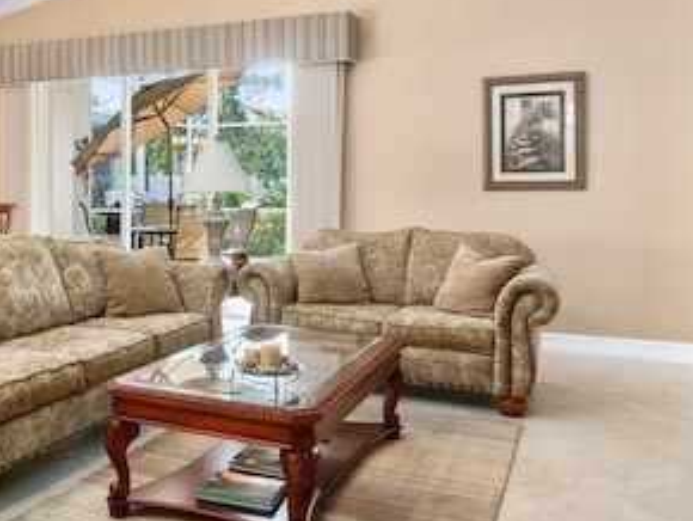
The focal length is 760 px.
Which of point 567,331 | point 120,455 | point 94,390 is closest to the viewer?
point 120,455

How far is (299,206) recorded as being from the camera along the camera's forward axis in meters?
5.85

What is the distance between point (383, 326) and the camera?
14.1 ft

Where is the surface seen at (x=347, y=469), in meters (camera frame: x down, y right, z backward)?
(0.81, -0.01, -3.11)

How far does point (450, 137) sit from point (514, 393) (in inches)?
85.6

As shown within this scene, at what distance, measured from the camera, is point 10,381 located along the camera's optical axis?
2.65m

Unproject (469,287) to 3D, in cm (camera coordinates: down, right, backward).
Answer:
(14, 65, -439)

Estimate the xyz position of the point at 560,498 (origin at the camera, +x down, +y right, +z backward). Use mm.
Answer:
(875, 771, -3125)

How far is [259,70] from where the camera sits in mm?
6125

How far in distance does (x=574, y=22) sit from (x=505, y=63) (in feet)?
1.64

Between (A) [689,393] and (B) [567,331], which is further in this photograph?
(B) [567,331]

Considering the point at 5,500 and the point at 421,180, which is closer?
the point at 5,500

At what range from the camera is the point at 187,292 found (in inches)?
166

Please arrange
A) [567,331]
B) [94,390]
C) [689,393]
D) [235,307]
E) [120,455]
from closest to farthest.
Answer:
[120,455] < [94,390] < [689,393] < [567,331] < [235,307]

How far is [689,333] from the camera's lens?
17.6ft

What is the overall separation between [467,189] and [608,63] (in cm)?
122

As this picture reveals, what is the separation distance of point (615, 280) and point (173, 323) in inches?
121

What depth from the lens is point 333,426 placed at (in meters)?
2.65

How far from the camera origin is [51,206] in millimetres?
6731

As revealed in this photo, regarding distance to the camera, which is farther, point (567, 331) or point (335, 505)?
point (567, 331)

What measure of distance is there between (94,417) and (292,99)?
3.31 metres

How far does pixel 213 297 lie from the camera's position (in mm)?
4201

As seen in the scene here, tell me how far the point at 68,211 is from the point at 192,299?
323cm
